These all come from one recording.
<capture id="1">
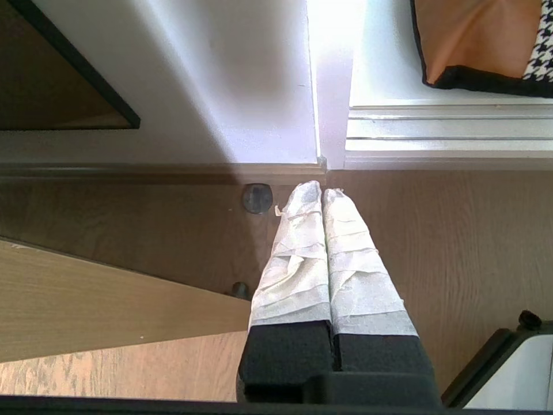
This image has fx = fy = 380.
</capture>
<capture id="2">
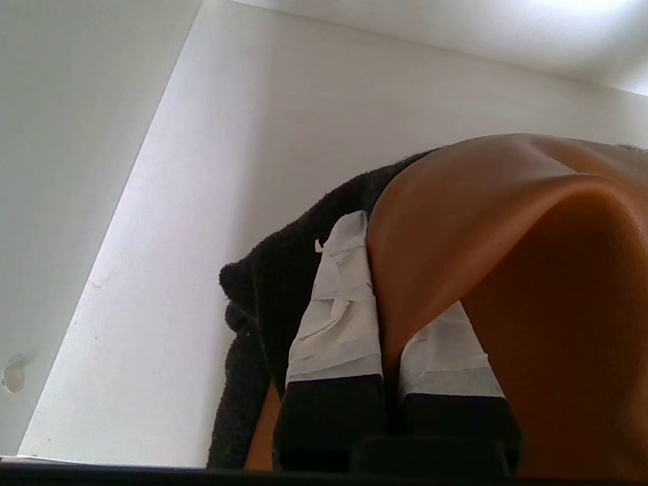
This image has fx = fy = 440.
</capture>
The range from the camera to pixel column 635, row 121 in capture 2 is 47.3 centimeters.
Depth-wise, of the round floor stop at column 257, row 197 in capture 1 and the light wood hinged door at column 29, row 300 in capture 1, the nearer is the light wood hinged door.
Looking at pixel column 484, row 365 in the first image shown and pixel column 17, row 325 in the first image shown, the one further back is pixel column 484, row 365 in the first image shown.
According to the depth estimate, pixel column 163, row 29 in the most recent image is 34.7 centimeters from the camera.
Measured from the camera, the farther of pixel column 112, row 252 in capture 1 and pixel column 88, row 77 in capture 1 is pixel column 112, row 252 in capture 1.
